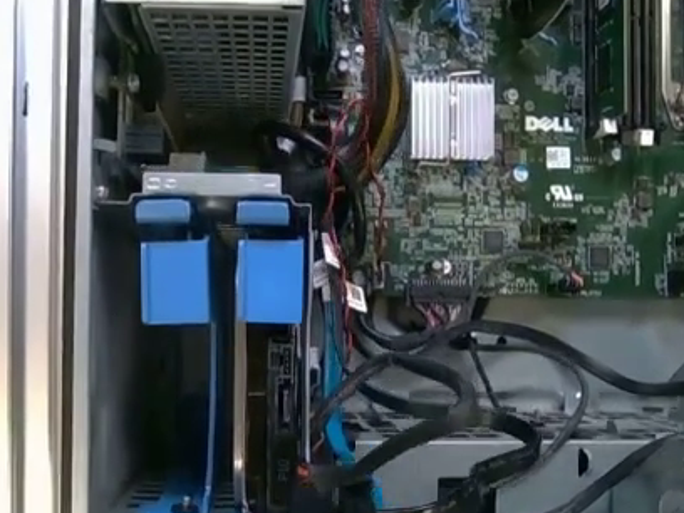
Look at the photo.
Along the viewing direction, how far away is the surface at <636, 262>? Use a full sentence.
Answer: From the viewpoint of this photo, the surface at <636, 262> is 38.2 cm away.
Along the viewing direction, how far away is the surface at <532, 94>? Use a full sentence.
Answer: From the viewpoint of this photo, the surface at <532, 94> is 37.8 cm away.
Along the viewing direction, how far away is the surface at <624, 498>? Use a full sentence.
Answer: From the viewpoint of this photo, the surface at <624, 498> is 26.9 cm away.
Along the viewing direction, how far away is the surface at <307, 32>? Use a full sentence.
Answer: From the viewpoint of this photo, the surface at <307, 32> is 32.9 cm away.
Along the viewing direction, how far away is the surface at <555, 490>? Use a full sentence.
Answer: From the viewpoint of this photo, the surface at <555, 490> is 27.7 cm away.
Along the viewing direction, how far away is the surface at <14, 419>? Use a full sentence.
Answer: From the viewpoint of this photo, the surface at <14, 419> is 33.0 cm away.
